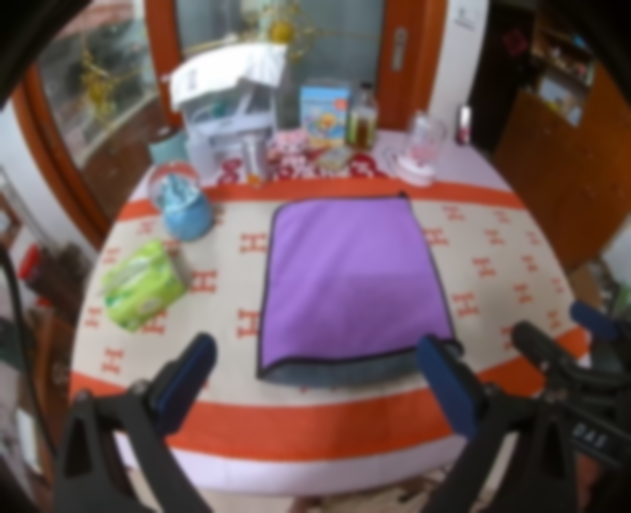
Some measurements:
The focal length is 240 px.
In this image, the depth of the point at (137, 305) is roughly 292mm.
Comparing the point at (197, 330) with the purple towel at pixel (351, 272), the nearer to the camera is the point at (197, 330).
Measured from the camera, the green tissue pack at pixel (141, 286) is 298mm away.
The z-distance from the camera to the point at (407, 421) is 261mm.
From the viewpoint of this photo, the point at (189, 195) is 377mm away.
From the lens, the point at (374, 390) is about 288mm away.
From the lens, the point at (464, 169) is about 603mm away.
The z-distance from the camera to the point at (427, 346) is 99mm.
